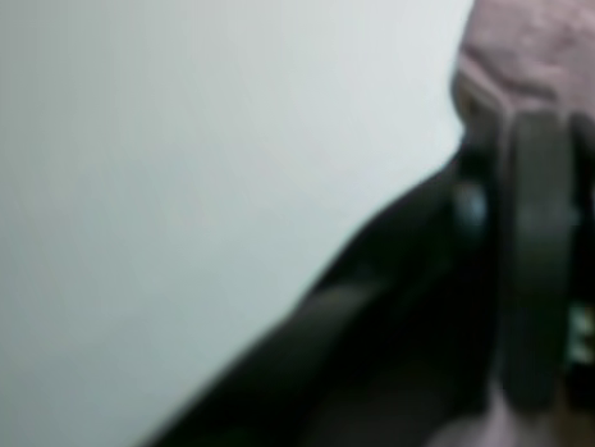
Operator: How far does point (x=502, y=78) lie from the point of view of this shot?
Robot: 5.4 inches.
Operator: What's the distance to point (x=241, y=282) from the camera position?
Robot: 5.6 inches.
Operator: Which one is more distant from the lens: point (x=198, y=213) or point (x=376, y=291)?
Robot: Point (x=198, y=213).
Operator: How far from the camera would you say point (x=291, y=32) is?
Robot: 5.8 inches.
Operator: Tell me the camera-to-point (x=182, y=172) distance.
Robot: 5.9 inches.
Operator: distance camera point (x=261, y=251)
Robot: 5.6 inches.
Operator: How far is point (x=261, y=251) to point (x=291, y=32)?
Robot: 1.8 inches.
